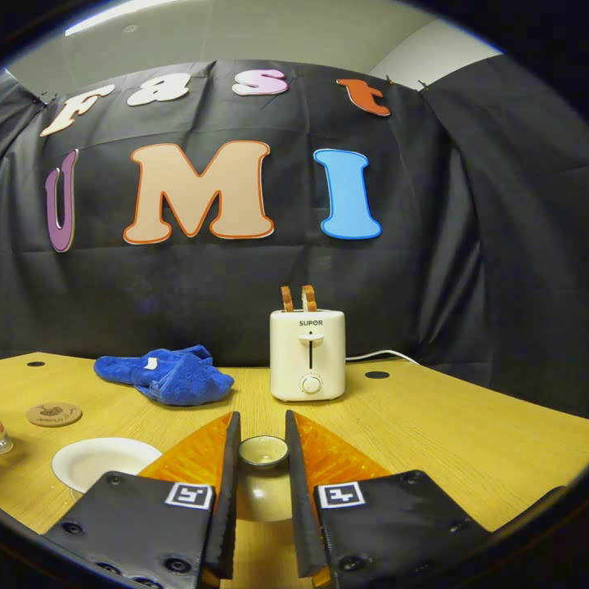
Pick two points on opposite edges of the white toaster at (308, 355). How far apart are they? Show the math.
Real size ≈ 12.8 cm
Edges: (270, 355), (344, 355)
Size in pixels = 344 - 270 = 74 px
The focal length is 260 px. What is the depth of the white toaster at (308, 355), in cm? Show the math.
Depth = focal length × real size / size in pixels = 260 × 12.8 / 74 = 45.0 cm
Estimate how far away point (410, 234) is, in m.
0.62
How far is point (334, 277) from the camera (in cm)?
65.0
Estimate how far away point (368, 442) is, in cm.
26.4
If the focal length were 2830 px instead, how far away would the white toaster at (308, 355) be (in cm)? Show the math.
Depth = focal length × real size / size in pixels = 2830 × 12.8 / 74 = 489.5 cm
